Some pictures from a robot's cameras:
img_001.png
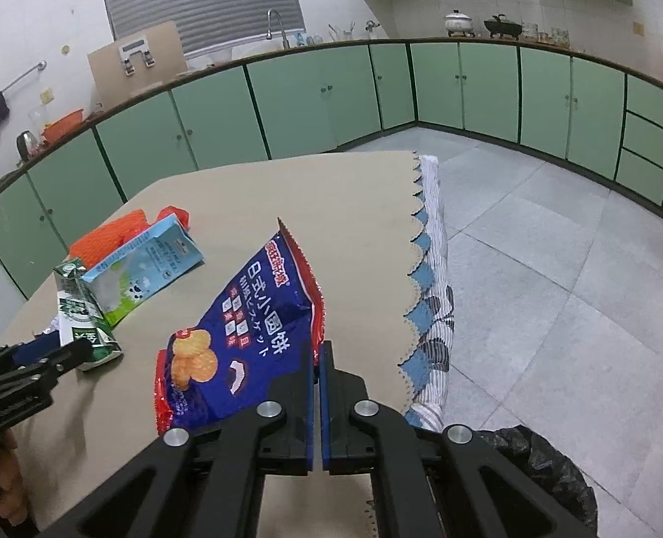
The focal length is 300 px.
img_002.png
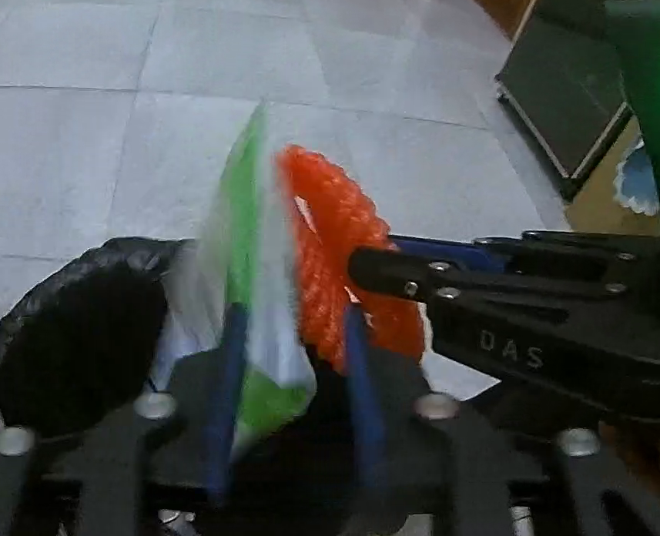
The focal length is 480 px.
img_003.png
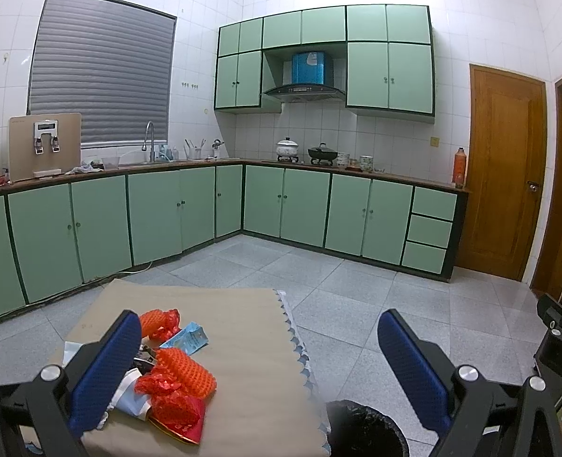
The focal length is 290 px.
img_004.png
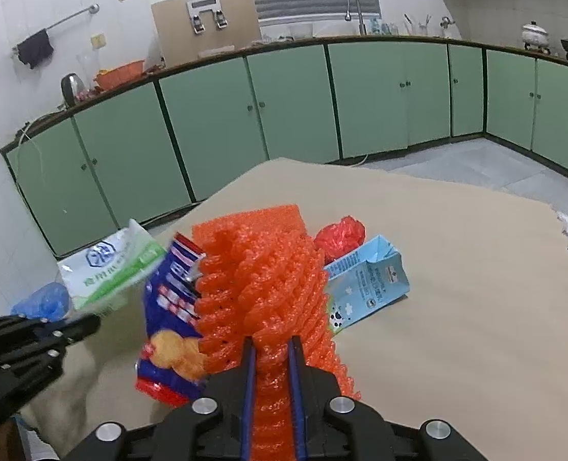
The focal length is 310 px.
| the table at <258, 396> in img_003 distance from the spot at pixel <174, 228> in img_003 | 78.7 inches. |
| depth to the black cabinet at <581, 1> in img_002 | 39.3 inches. |
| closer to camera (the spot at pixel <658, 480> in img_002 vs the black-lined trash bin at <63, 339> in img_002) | The spot at pixel <658, 480> in img_002. |
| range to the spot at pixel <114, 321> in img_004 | 12.3 inches. |
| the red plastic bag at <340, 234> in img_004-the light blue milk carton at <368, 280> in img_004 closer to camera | The light blue milk carton. |
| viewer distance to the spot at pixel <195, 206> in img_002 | 33.3 inches. |
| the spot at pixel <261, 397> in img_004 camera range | 4.4 inches. |
